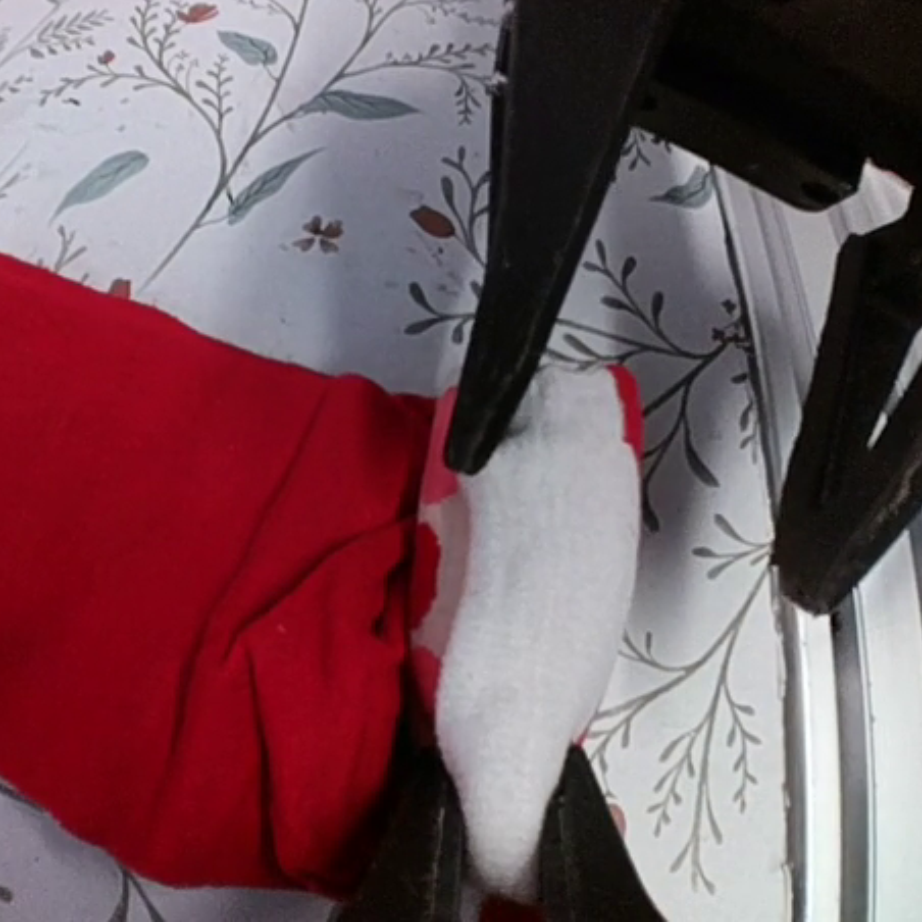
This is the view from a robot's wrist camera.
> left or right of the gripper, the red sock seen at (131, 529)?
left
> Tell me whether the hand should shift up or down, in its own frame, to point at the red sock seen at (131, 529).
up
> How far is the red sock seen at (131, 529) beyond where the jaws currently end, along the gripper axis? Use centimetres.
2.0 centimetres
